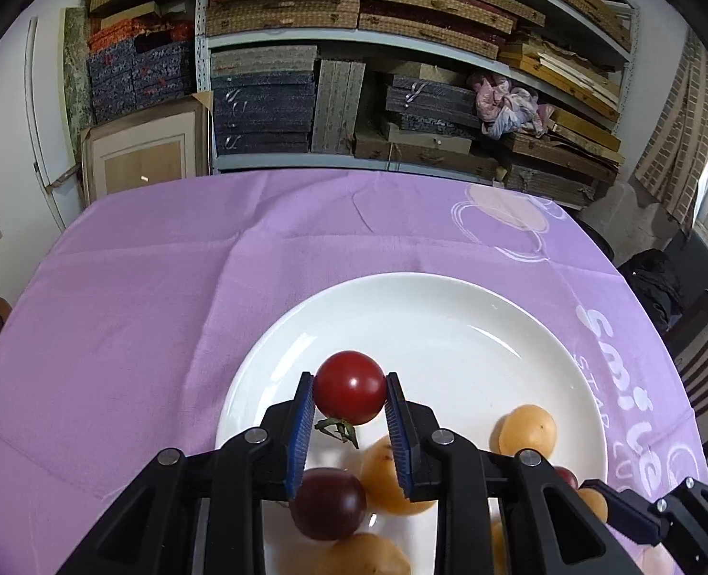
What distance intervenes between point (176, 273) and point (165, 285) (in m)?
0.018

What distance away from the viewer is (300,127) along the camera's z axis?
1.017 meters

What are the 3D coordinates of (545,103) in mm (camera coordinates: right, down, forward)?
(849, -837, 906)

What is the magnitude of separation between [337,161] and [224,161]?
46.3 centimetres

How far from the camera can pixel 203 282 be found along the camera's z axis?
0.253 m

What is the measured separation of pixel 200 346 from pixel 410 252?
0.224 metres

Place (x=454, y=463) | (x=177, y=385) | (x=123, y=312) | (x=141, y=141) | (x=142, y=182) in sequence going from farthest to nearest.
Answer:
(x=142, y=182)
(x=141, y=141)
(x=123, y=312)
(x=177, y=385)
(x=454, y=463)

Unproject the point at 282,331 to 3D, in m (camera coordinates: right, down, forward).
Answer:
(-0.045, 0.027, 0.180)

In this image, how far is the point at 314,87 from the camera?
90.9 cm

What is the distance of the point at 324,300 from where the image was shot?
0.202m

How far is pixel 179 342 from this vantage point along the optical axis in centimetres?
20.5

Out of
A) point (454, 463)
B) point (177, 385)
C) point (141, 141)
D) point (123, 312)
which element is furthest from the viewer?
point (141, 141)

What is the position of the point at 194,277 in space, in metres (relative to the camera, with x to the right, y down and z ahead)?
(-0.155, -0.011, 0.256)

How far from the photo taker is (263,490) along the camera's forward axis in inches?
2.42

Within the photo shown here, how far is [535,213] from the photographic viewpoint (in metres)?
0.454

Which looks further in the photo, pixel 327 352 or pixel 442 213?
pixel 442 213

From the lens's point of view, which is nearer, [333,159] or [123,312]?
[123,312]

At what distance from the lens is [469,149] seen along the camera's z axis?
3.532 feet

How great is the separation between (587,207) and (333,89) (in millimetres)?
1468

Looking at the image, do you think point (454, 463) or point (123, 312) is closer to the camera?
point (454, 463)

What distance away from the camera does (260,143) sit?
104.0 cm

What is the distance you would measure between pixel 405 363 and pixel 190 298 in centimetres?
19.5

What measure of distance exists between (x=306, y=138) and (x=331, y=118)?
0.426 ft
